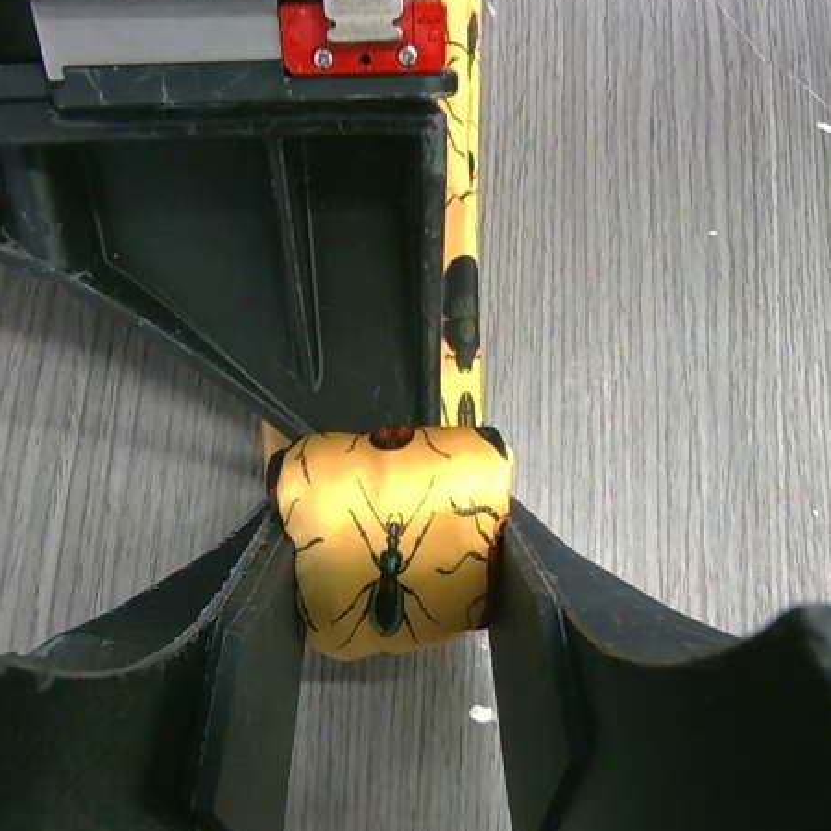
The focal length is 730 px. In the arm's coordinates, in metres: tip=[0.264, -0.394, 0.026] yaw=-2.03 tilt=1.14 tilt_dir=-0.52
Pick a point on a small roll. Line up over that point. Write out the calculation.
Small roll: at (396, 512)
Spot straight below the gripper: (395, 508)
Error right in the picture ≈ -0.004 m
Error up in the picture ≈ -0.005 m
Picture right, in the arm's axes = (cos(yaw), sin(yaw)) = (cos(-2.03), sin(-2.03)) = (-0.443, -0.896)
Picture up, in the arm's axes = (-sin(yaw), cos(yaw)) = (0.896, -0.443)
Move = error right × picture right + error up × picture up = -0.004 × (-0.443, -0.896) + (-0.005) × (0.896, -0.443) = (-0.003, 0.006) m
Goal = tip + move = (0.264, -0.394) + (-0.003, 0.006) = (0.261, -0.388) m
Length of the move = √((-0.003)² + 0.006²) = 0.007 m
Already lined up (within 0.02 m)? 0.007 < 0.02, so yes
